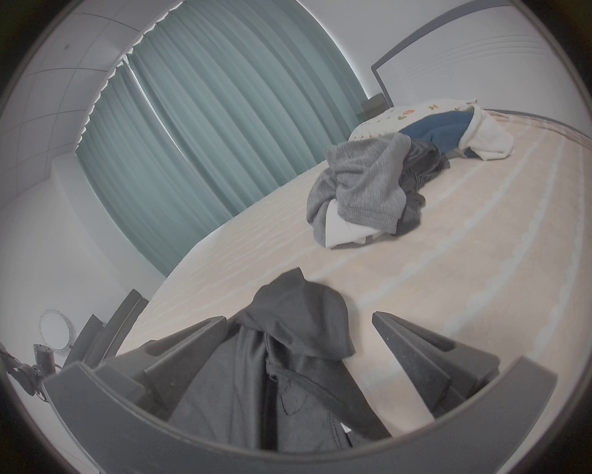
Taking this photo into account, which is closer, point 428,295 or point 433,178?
point 428,295

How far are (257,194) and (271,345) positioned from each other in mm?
1467

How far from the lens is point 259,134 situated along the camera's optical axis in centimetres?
120.6

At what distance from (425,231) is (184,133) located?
71.35 inches

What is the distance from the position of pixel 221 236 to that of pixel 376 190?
896mm

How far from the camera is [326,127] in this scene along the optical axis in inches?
48.01

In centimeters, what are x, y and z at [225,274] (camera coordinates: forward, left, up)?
(43.2, 20.0, -10.6)

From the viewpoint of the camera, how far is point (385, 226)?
188mm

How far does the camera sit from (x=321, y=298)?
0.514 feet

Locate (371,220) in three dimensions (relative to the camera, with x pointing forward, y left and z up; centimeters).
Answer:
(19.4, -9.8, 2.2)

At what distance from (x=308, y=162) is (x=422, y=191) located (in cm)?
125.2

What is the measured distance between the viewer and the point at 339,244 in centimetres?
24.2

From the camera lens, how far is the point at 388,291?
15.6 cm

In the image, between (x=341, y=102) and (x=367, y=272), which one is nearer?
(x=367, y=272)

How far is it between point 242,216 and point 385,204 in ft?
3.17

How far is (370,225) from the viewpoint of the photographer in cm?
19.6

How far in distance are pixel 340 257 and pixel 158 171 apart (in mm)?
1970

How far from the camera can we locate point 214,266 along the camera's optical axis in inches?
21.31

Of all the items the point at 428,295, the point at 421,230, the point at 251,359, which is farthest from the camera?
the point at 421,230

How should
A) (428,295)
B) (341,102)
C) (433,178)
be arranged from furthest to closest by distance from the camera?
(341,102) → (433,178) → (428,295)

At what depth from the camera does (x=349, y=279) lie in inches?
7.85

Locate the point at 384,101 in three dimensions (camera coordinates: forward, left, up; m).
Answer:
(0.855, -0.659, 0.996)

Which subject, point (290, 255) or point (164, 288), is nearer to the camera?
point (290, 255)
